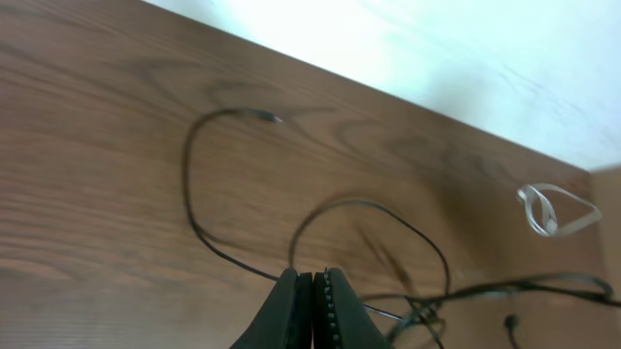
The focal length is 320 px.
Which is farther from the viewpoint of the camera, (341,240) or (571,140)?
(571,140)

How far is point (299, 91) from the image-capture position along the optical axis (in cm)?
49.4

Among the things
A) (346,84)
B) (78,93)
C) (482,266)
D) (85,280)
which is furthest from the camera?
(482,266)

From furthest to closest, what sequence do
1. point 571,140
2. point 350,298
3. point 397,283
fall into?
point 571,140 > point 397,283 > point 350,298

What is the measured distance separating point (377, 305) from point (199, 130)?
35.6 centimetres

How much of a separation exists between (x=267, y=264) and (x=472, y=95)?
46.0 cm

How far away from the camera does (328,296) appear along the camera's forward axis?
0.077m

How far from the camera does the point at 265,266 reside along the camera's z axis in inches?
15.94

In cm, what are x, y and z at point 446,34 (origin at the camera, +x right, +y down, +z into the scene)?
(18.5, -19.5, 43.3)

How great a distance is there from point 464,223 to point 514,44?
0.315 metres

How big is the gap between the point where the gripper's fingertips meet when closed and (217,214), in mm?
321

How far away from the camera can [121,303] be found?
32.8cm

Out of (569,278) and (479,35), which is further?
(569,278)

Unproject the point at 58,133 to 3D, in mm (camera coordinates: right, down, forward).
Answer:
(-276, -45, 339)

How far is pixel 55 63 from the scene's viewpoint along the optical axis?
35.3 cm

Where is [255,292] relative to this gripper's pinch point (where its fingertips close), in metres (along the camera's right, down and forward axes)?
(-0.070, 0.113, 0.297)

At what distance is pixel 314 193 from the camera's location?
463 millimetres

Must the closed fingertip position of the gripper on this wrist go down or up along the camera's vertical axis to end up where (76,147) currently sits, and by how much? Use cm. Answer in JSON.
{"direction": "up", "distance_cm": 6.3}

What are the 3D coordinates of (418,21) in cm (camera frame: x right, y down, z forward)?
(14.0, -20.3, 41.4)

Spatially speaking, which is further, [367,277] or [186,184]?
[367,277]

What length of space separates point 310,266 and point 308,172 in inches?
5.26

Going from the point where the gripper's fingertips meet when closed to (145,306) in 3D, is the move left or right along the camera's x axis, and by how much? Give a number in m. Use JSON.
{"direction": "left", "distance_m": 0.180}

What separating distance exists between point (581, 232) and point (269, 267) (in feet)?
2.667

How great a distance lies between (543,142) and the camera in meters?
0.720

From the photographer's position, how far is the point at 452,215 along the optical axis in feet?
1.909

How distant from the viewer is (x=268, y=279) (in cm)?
40.3

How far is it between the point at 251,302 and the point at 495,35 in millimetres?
478
